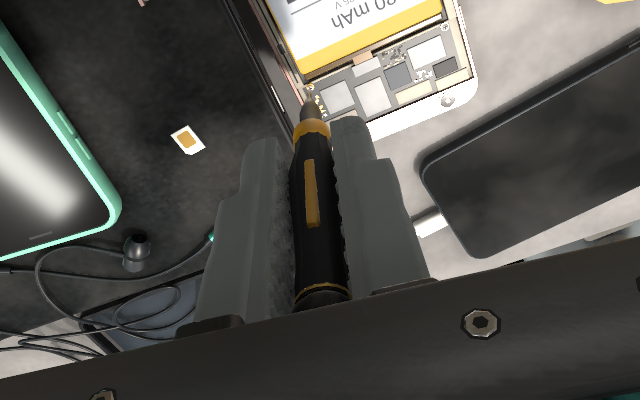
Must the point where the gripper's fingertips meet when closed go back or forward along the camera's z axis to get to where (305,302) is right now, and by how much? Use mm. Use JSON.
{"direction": "back", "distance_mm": 54}

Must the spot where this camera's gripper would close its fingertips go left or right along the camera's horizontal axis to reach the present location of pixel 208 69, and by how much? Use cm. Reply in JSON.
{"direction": "left", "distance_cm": 4.1}

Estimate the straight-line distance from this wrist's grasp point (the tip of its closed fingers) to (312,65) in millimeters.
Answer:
68

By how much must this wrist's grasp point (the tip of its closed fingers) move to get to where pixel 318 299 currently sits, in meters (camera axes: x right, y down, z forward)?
(0.002, 0.034, -0.055)

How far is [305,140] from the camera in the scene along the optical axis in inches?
6.11

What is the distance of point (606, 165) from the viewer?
23.8cm

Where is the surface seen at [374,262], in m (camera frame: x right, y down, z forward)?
(0.010, 0.012, 0.090)

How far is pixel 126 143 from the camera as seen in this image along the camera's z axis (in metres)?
0.206

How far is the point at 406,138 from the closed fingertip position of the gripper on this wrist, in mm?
95

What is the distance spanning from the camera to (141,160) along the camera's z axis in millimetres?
211

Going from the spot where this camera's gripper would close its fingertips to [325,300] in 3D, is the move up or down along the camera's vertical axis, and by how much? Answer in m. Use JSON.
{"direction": "down", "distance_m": 0.034}

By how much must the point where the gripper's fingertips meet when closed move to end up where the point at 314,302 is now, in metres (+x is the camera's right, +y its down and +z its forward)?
(0.002, 0.034, -0.056)

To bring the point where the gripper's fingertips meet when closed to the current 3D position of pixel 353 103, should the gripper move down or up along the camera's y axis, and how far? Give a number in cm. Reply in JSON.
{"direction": "up", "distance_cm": 2.9}

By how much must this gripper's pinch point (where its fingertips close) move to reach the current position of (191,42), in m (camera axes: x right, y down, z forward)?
(-0.046, -0.046, 0.031)

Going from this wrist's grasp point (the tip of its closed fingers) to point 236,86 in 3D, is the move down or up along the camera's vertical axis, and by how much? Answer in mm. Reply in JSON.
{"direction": "up", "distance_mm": 31}

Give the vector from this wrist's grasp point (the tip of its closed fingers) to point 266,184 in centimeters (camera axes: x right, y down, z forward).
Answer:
(-1.1, 1.0, -2.7)

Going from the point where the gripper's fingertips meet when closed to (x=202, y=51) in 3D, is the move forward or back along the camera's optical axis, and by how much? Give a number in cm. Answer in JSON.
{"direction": "forward", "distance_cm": 3.3}
